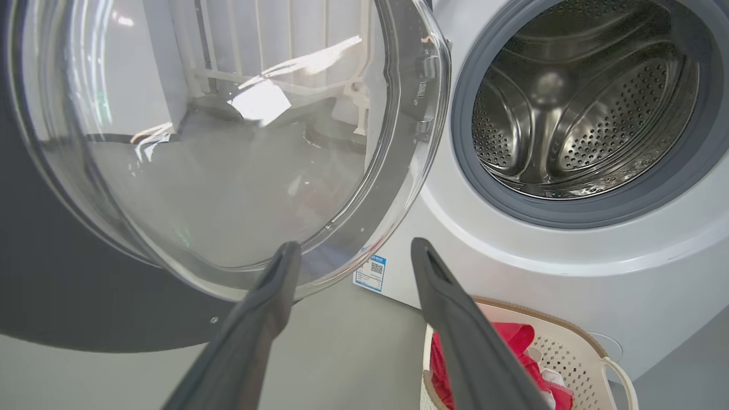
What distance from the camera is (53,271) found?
14.6cm

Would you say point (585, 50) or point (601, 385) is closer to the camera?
point (601, 385)

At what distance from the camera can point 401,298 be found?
1.979ft

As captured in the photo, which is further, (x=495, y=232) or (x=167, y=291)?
(x=495, y=232)

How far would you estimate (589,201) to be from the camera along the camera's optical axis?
0.394 meters

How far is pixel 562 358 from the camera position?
1.525ft

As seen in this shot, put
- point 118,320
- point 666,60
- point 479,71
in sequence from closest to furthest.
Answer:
point 118,320 → point 479,71 → point 666,60

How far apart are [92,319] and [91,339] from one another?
0.058ft

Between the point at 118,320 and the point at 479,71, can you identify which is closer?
the point at 118,320

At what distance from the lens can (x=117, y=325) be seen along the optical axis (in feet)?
0.623

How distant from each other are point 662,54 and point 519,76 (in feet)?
0.813

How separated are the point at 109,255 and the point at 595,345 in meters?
0.615

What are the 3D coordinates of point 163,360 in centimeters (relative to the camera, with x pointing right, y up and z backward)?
(-33.9, -27.3, -45.9)

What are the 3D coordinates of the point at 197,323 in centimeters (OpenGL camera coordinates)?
(-14.8, -11.1, -24.5)

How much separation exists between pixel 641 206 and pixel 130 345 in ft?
1.880

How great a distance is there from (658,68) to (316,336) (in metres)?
0.834

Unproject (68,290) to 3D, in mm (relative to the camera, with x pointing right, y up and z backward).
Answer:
(-174, -54, -156)

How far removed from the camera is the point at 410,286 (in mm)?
573

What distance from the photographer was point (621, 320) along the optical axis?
0.419m

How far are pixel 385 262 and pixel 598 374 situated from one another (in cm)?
37.9

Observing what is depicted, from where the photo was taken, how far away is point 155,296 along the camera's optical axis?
0.670 feet

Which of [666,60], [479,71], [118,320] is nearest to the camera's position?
[118,320]

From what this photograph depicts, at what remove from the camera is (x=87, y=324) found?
0.172 meters
